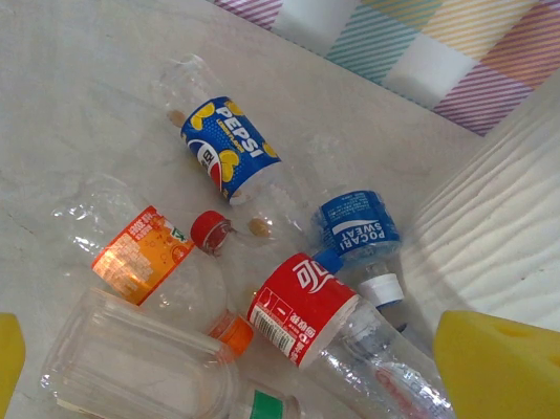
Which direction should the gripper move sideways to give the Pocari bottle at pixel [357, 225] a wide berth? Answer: left
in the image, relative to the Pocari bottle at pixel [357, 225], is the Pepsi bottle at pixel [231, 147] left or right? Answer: left
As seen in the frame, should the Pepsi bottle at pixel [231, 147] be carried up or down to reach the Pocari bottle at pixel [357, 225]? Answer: down
